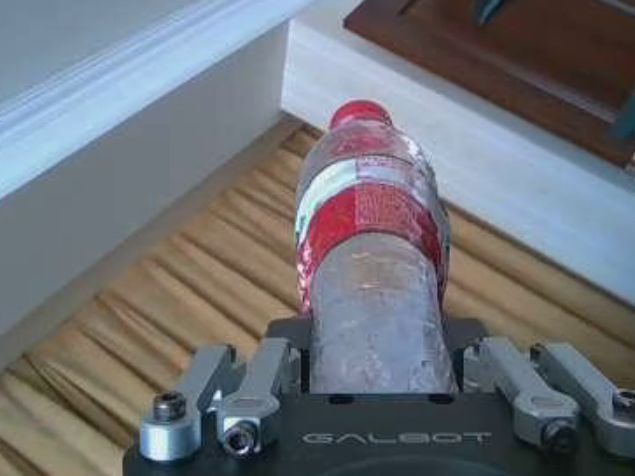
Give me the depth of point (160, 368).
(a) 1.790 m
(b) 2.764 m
(a)
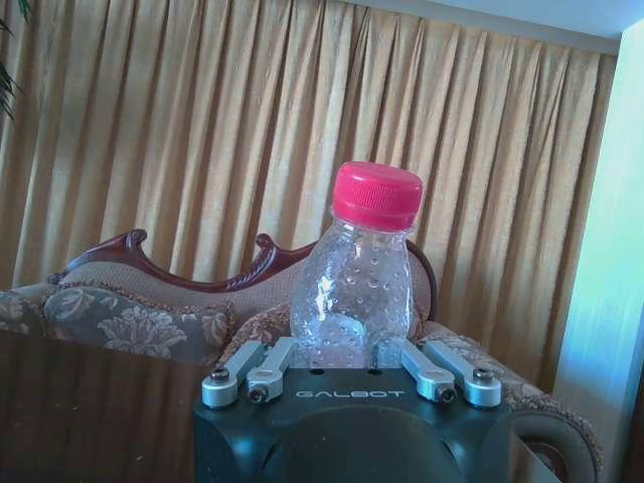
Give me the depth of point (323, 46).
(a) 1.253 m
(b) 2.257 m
(b)
